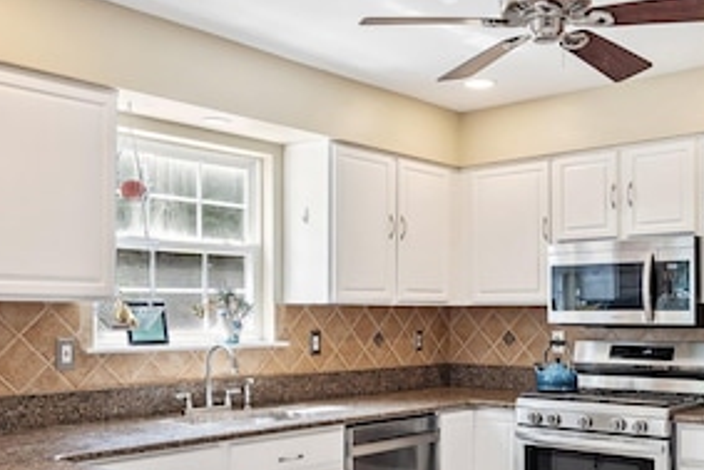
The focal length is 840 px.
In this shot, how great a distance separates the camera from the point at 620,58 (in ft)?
9.01

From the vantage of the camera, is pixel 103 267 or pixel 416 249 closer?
pixel 103 267

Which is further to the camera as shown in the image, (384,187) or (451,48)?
(384,187)

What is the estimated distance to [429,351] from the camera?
4.93 metres

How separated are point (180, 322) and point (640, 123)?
235cm

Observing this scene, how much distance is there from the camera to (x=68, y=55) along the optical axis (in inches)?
122

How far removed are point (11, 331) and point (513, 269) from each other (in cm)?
243

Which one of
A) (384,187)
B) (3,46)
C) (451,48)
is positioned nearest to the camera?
(3,46)

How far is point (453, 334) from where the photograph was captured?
5.04m

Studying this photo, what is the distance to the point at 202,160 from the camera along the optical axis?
159 inches

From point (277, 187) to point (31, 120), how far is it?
149cm

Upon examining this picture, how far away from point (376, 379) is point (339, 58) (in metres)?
1.75

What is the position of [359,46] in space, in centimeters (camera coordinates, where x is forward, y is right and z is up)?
(366, 5, 79)

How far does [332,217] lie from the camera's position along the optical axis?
13.3 ft

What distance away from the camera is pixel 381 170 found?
14.1 feet

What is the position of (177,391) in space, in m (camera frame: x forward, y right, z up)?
(3.68, -0.75, -0.69)

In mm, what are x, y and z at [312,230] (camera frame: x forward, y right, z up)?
(4122, -180, 13)

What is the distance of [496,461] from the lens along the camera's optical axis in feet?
13.1

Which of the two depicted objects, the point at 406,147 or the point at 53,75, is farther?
the point at 406,147

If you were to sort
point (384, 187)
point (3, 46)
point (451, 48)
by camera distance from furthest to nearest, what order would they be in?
point (384, 187), point (451, 48), point (3, 46)

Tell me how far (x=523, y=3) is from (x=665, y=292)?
1.88 meters

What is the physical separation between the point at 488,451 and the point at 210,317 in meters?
1.50

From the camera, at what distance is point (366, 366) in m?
4.55
